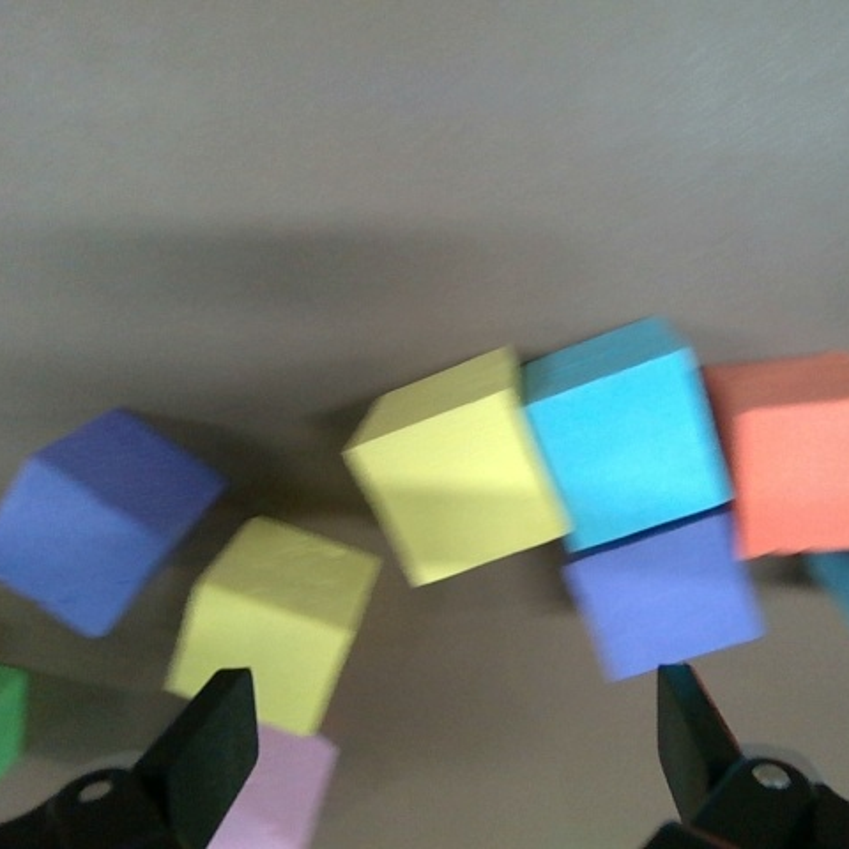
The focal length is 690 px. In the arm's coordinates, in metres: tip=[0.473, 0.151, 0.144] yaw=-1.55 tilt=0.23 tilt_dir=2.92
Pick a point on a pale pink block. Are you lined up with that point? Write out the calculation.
Pale pink block: at (273, 814)
Going straight down, the gripper lands at: (483, 511)
Offset right in the picture: about -0.101 m
Offset up in the picture: about -0.163 m
Picture right, in the arm's axes = (cos(yaw), sin(yaw)) = (cos(-1.55), sin(-1.55)) = (0.021, -1.000)
Picture up, in the arm's axes = (-sin(yaw), cos(yaw)) = (1.000, 0.021)
Move = offset right * picture right + offset up * picture up = -0.101 * (0.021, -1.000) + (-0.163) * (1.000, 0.021) = (-0.165, 0.098) m
Goal = tip + move = (0.473, 0.151) + (-0.165, 0.098) = (0.308, 0.249) m
Distance to move = sqrt((-0.165)^2 + 0.098^2) = 0.192 m
Lined up (within 0.02 m)? 0.192 >= 0.02, so no
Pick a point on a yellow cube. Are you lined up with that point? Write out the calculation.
Yellow cube: at (441, 455)
Going straight down, the gripper lands at: (483, 511)
Offset right in the picture: about -0.014 m
Offset up in the picture: about 0.022 m
Picture right, in the arm's axes = (cos(yaw), sin(yaw)) = (cos(-1.55), sin(-1.55)) = (0.021, -1.000)
Picture up, in the arm's axes = (-sin(yaw), cos(yaw)) = (1.000, 0.021)
Move = offset right * picture right + offset up * picture up = -0.014 * (0.021, -1.000) + 0.022 * (1.000, 0.021) = (0.022, 0.014) m
Goal = tip + move = (0.473, 0.151) + (0.022, 0.014) = (0.495, 0.165) m
Distance to move = sqrt(0.022^2 + 0.014^2) = 0.026 m
Lined up (within 0.02 m)? 0.026 >= 0.02, so no
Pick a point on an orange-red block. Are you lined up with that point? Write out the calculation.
Orange-red block: at (823, 428)
Going straight down, the gripper lands at: (483, 511)
Offset right in the picture: about 0.119 m
Offset up in the picture: about 0.031 m
Picture right, in the arm's axes = (cos(yaw), sin(yaw)) = (cos(-1.55), sin(-1.55)) = (0.021, -1.000)
Picture up, in the arm's axes = (-sin(yaw), cos(yaw)) = (1.000, 0.021)
Move = offset right * picture right + offset up * picture up = 0.119 * (0.021, -1.000) + 0.031 * (1.000, 0.021) = (0.033, -0.118) m
Goal = tip + move = (0.473, 0.151) + (0.033, -0.118) = (0.506, 0.033) m
Distance to move = sqrt(0.033^2 + (-0.118)^2) = 0.123 m
Lined up (within 0.02 m)? 0.123 >= 0.02, so no
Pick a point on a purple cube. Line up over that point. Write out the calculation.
Purple cube: at (665, 596)
Going straight down, the gripper lands at: (483, 511)
Offset right in the picture: about 0.069 m
Offset up in the picture: about -0.038 m
Picture right, in the arm's axes = (cos(yaw), sin(yaw)) = (cos(-1.55), sin(-1.55)) = (0.021, -1.000)
Picture up, in the arm's axes = (-sin(yaw), cos(yaw)) = (1.000, 0.021)
Move = offset right * picture right + offset up * picture up = 0.069 * (0.021, -1.000) + (-0.038) * (1.000, 0.021) = (-0.037, -0.070) m
Goal = tip + move = (0.473, 0.151) + (-0.037, -0.070) = (0.436, 0.081) m
Distance to move = sqrt((-0.037)^2 + (-0.070)^2) = 0.079 m
Lined up to begin with (within 0.02 m)? 0.079 >= 0.02, so no
